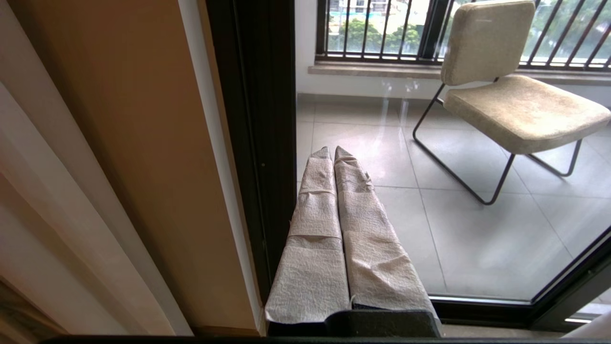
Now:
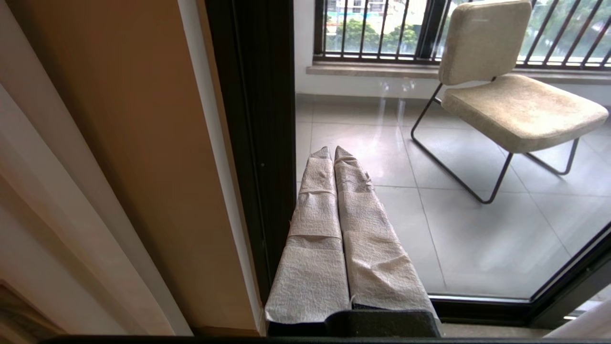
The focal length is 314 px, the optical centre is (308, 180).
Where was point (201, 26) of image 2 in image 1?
[202, 25]
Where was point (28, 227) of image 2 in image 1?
[29, 226]
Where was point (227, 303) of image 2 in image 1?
[227, 303]
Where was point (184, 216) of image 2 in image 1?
[184, 215]
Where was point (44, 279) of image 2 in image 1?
[44, 278]
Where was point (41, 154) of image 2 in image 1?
[41, 153]
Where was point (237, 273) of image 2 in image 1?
[237, 272]
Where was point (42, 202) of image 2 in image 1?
[42, 201]
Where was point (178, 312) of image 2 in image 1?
[178, 311]
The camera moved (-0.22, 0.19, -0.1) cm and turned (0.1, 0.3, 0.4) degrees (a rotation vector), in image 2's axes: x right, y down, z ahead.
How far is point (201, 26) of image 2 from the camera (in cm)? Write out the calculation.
Match in image 1: (202, 25)
Lens distortion: small
With the camera's turn undone = (202, 25) rotated by (-0.1, -0.3, -0.4) degrees = (199, 26)
Shift in x = 199 − 201 = -2 px, too small to triangulate
Depth by eye ≈ 43.0 cm
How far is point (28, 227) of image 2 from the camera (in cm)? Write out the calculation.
Match in image 1: (29, 226)
Lens distortion: small
With the camera's turn undone = (29, 226) rotated by (-0.1, -0.3, -0.4) degrees = (26, 229)
Shift in x = 26 − 28 = -2 px, too small to triangulate
Depth by eye ≈ 41.2 cm
